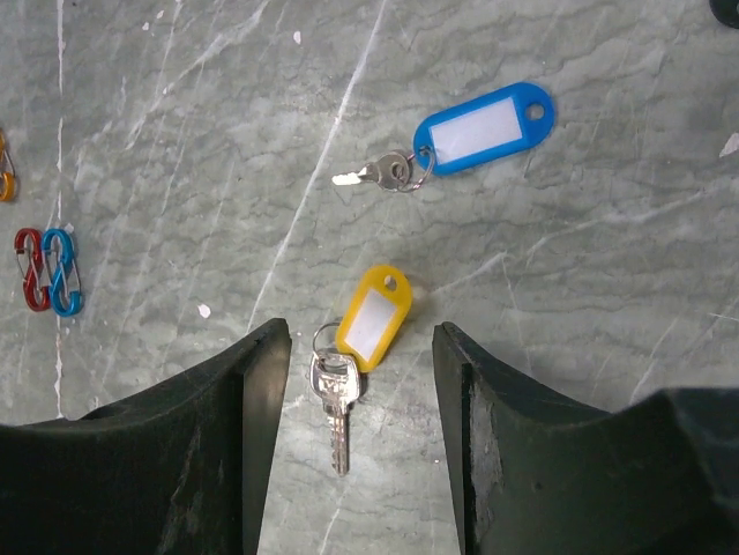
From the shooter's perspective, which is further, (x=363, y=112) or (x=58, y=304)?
(x=58, y=304)

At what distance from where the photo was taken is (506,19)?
15.4 cm

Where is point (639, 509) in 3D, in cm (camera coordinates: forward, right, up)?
(4.1, 2.4, -2.1)

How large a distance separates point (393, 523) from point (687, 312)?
13.4cm

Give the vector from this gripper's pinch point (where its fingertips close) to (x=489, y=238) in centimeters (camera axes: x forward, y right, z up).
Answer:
(1.2, 4.2, 2.9)

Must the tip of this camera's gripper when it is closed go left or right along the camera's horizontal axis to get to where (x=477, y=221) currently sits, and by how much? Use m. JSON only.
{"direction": "right", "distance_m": 0.039}

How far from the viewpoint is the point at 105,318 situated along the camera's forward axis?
25.2 centimetres

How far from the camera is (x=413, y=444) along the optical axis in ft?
0.585

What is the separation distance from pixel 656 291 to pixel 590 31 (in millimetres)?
85

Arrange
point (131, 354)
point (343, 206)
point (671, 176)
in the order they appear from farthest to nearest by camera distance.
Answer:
1. point (131, 354)
2. point (343, 206)
3. point (671, 176)

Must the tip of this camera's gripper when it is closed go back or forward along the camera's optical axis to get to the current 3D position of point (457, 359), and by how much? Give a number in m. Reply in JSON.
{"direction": "back", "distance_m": 0.044}

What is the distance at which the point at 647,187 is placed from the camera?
140mm

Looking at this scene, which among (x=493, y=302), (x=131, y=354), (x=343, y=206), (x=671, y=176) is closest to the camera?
(x=671, y=176)

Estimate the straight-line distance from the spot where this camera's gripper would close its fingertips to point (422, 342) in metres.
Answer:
0.033

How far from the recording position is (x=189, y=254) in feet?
0.729

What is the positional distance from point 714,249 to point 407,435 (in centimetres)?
12.2

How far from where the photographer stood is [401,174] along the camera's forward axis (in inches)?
6.78

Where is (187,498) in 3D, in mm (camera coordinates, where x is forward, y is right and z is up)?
(72, -31, -36)

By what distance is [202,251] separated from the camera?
0.218 metres

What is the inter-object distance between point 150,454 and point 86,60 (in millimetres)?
266

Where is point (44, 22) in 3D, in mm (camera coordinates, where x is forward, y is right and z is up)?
(258, -192, 144)

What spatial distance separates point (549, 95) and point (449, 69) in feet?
0.120

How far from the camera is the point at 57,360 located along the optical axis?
0.274m

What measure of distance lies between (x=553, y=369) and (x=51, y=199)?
0.288 m

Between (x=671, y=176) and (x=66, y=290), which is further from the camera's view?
(x=66, y=290)

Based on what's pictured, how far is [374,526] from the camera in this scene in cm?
18.8
